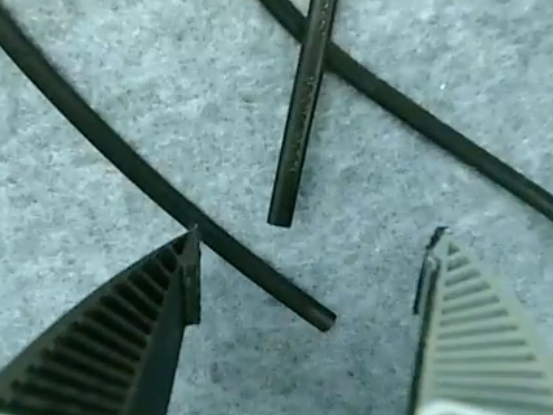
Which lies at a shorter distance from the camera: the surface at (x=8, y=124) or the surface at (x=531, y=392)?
the surface at (x=531, y=392)

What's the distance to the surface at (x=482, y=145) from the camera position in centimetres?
13.0 cm

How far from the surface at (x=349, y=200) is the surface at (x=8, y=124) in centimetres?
7.7 cm

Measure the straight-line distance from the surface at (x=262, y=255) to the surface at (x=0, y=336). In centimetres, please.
7.1 cm

